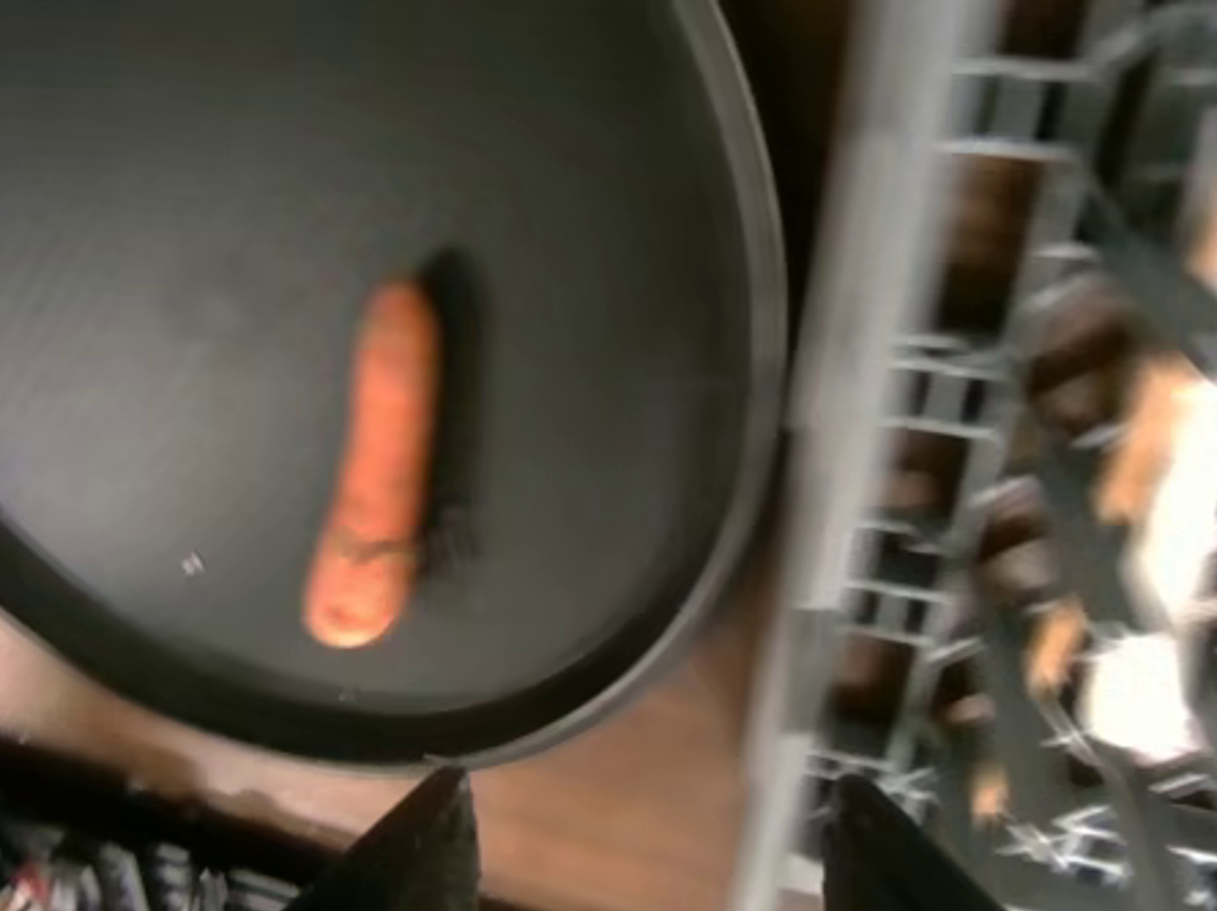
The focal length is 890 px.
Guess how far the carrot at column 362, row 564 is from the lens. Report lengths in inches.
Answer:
It's about 11.1 in away.
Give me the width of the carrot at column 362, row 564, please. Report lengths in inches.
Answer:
Roughly 1.0 in.
